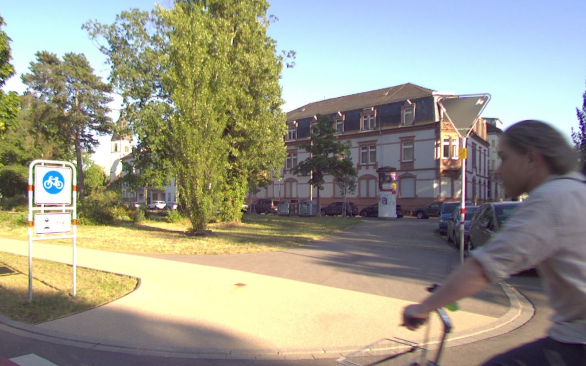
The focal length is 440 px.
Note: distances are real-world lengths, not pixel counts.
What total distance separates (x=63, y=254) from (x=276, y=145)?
1337 cm

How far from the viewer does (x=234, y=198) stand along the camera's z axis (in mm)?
22232

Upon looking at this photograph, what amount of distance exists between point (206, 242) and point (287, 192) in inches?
1842

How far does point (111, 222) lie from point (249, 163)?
7322 millimetres

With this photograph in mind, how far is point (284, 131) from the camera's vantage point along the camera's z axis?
2308cm

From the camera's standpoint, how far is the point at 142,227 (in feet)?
61.9

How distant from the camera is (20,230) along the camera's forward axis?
18929mm

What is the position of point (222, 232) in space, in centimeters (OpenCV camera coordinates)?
(-277, 187, 1702)

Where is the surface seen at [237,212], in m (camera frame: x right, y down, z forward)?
(-2.85, 1.48, 22.18)

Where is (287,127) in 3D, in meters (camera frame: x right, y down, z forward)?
(-0.31, -2.78, 23.09)

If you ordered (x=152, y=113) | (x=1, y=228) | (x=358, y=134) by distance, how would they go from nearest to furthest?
1. (x=1, y=228)
2. (x=152, y=113)
3. (x=358, y=134)

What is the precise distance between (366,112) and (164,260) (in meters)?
44.8

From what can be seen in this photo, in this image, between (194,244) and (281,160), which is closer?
(194,244)

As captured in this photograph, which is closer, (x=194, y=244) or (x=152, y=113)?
(x=194, y=244)

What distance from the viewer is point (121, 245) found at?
1306cm

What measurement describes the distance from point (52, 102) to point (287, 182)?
32533mm

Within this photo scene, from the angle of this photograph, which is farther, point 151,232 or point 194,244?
point 151,232

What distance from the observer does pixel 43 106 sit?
56.6 m

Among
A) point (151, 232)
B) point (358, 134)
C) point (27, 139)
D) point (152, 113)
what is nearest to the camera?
point (151, 232)

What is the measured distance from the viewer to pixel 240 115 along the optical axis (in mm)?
21123

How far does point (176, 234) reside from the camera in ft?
51.4

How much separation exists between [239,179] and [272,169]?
241cm

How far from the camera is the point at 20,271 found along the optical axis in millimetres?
8928
